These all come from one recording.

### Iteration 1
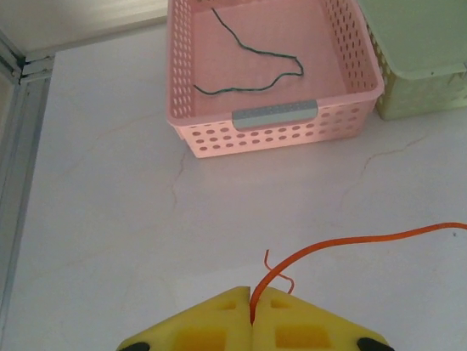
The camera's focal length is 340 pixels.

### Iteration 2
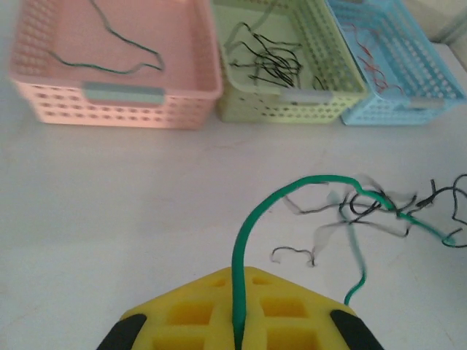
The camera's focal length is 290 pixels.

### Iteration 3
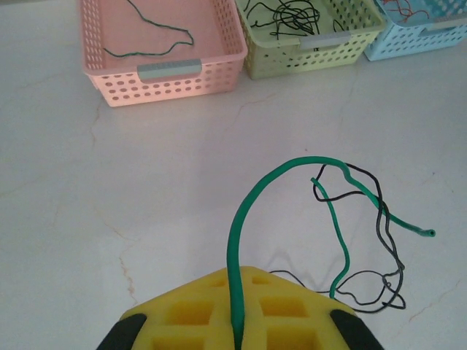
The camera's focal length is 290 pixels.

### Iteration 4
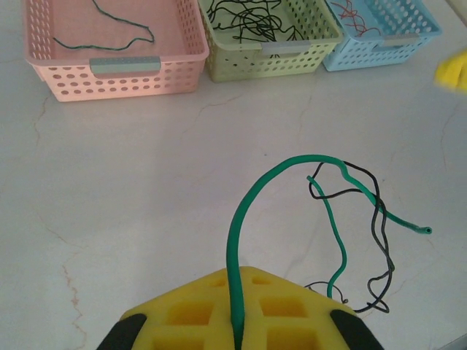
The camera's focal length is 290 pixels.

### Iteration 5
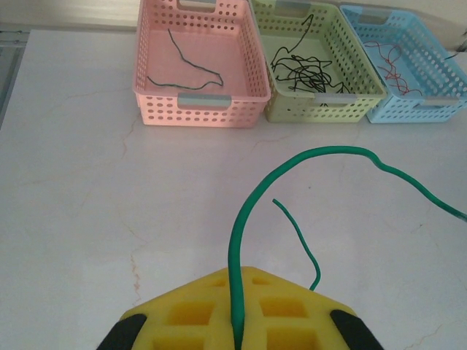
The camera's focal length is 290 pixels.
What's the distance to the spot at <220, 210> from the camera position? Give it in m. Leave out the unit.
0.424
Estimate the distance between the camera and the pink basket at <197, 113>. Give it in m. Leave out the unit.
0.459
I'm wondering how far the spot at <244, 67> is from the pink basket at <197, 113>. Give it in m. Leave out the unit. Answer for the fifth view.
0.190
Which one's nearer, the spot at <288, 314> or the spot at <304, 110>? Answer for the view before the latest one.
spot at <288, 314>
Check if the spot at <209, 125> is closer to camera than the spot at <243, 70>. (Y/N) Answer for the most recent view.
Y
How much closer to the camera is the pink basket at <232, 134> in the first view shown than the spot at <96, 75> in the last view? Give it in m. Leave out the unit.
0.173
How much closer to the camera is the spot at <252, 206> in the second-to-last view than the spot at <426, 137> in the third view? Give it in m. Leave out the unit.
0.063
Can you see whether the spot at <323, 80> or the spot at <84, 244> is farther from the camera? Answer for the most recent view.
spot at <323, 80>
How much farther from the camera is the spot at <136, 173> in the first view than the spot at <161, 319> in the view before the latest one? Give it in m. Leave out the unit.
0.341
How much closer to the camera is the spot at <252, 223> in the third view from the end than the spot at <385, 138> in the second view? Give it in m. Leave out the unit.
0.128
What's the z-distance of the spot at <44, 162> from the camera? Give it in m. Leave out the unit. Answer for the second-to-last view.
0.351
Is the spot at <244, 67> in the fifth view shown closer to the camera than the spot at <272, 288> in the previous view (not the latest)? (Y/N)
N
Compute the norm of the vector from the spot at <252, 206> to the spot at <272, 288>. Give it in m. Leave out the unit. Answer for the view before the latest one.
0.311
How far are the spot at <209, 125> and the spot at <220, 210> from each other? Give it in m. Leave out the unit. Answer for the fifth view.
0.157
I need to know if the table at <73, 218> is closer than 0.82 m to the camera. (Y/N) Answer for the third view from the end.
Y
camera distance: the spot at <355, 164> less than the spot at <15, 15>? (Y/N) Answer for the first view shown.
Y
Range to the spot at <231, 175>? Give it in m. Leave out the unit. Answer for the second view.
0.376
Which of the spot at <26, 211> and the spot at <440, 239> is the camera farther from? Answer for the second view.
spot at <440, 239>
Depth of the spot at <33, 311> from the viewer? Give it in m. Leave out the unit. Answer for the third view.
0.313
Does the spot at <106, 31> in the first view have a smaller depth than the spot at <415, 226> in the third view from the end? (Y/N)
N
